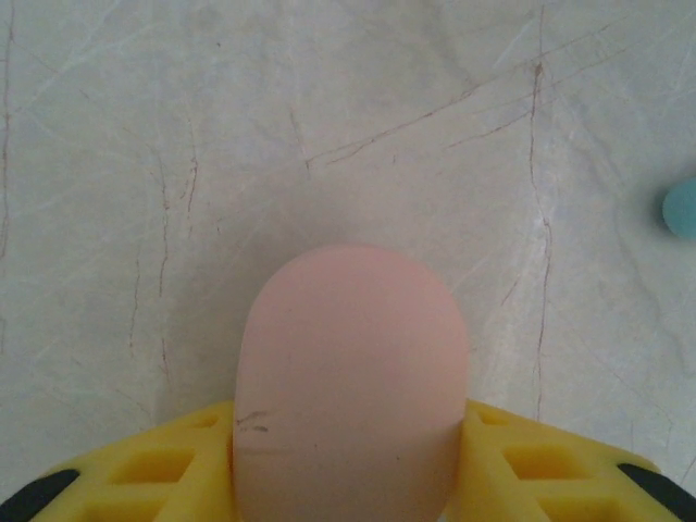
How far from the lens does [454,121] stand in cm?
9.6

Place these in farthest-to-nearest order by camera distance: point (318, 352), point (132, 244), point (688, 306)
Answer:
point (688, 306) → point (132, 244) → point (318, 352)

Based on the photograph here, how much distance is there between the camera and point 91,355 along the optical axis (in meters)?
0.089

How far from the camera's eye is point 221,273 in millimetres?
92

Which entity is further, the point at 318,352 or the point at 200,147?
the point at 200,147

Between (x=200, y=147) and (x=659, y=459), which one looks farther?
(x=659, y=459)

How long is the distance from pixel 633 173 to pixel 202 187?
0.334ft

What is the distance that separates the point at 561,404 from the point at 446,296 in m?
0.057

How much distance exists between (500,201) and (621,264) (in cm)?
3.6

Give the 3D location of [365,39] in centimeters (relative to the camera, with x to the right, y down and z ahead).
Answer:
(0.5, -4.8, 9.2)

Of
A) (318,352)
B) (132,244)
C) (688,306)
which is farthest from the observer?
(688,306)

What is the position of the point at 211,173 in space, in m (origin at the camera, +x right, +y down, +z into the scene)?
(-0.027, -0.019, 0.090)

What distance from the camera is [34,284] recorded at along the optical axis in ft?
0.284

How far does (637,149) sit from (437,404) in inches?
3.25

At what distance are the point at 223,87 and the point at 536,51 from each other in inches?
2.81

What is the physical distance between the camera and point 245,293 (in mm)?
93

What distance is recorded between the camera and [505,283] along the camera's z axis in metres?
0.101

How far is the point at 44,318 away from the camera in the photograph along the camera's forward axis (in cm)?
8.7

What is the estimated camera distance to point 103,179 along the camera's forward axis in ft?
0.285

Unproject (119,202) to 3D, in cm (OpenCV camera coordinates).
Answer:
(-4.6, -1.2, 8.8)

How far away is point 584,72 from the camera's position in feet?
0.327

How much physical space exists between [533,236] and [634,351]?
1.63 inches

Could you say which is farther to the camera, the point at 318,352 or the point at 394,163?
the point at 394,163
